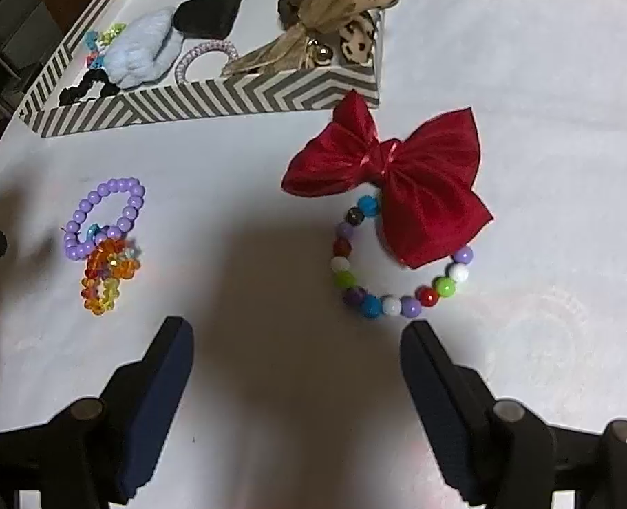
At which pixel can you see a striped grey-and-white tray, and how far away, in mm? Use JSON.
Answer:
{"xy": [202, 99], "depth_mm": 255}

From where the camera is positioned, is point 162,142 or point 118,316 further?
point 162,142

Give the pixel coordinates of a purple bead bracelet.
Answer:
[106, 216]

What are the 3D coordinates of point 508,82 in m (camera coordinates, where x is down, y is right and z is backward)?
(-0.104, 0.123, -0.226)

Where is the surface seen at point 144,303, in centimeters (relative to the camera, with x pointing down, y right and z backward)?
(3.0, -9.9, -23.3)

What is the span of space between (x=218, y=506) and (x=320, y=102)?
23.3 cm

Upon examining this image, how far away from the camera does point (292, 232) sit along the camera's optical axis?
0.225 meters

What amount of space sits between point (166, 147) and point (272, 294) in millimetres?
141

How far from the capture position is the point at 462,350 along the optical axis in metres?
0.179

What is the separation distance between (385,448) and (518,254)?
0.359 ft

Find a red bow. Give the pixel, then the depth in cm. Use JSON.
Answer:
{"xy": [395, 175], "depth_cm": 20.1}

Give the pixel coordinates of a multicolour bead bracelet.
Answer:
(395,285)

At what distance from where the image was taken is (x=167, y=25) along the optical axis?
0.998 feet

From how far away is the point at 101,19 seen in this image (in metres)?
0.383

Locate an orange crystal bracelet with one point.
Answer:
[106, 274]

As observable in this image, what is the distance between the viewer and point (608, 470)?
0.189 ft

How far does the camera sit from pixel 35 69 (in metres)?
1.766

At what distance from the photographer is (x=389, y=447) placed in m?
0.171

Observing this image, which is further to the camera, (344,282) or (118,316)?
(118,316)

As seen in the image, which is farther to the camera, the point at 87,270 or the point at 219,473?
the point at 87,270

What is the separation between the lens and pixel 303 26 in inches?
9.17

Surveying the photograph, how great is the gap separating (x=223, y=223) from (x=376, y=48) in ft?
0.436
